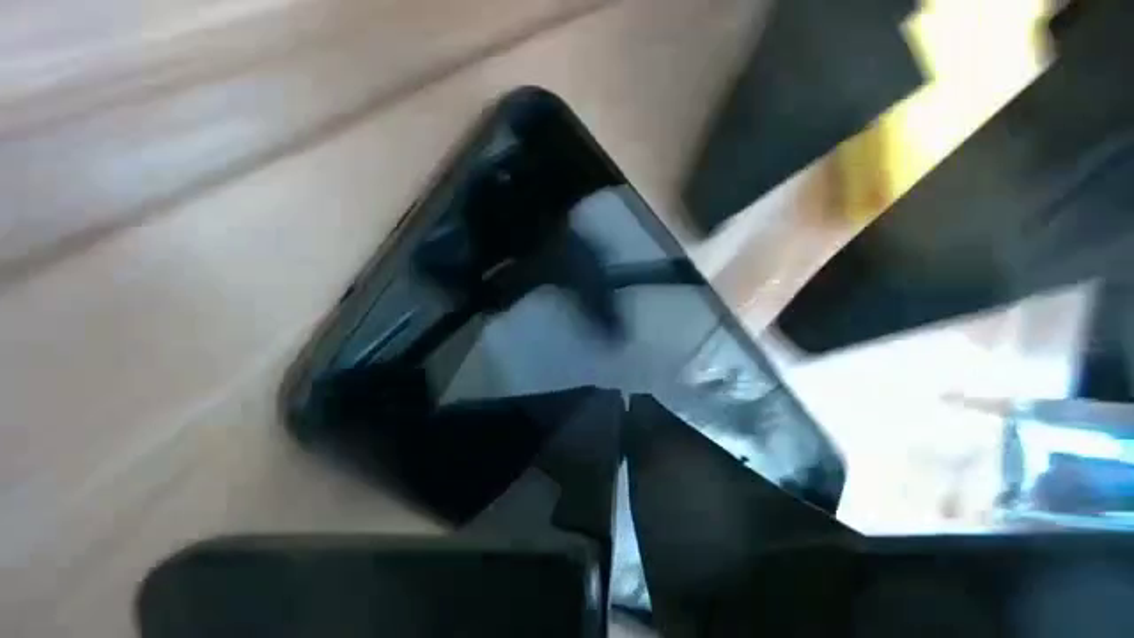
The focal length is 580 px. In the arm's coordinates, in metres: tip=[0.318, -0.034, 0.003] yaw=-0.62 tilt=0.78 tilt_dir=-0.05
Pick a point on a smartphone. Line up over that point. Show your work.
Smartphone: at (514, 282)
Spot straight below the gripper: (554, 416)
Gap right in the image ~ -0.011 m
Gap up in the image ~ 0.029 m
Image right, in the arm's axes = (cos(yaw), sin(yaw)) = (cos(-0.62), sin(-0.62)) = (0.814, -0.581)
Image up, in the arm's axes = (-sin(yaw), cos(yaw)) = (0.581, 0.814)
Move = gap right * image right + gap up * image up = -0.011 * (0.814, -0.581) + 0.029 * (0.581, 0.814) = (0.008, 0.030) m
Target = tip + move = (0.318, -0.034) + (0.008, 0.030) = (0.326, -0.004) m
Distance to move = sqrt(0.008**2 + 0.030**2) = 0.031 m
Lined up already (within 0.02 m)? 0.031 >= 0.02, so no
